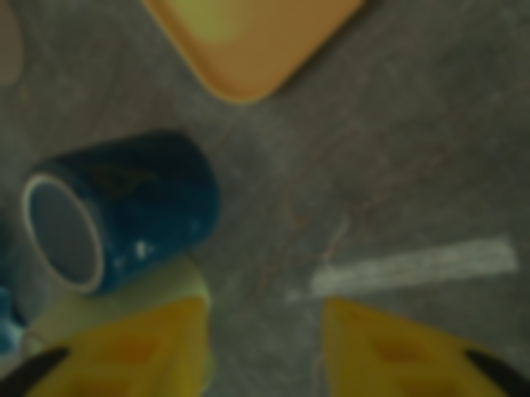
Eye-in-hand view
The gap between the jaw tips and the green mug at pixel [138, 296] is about 16.0 cm.
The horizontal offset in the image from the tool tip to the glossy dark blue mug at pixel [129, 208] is 7.0 cm left.
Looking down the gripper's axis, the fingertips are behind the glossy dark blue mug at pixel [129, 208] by 8.5 cm.
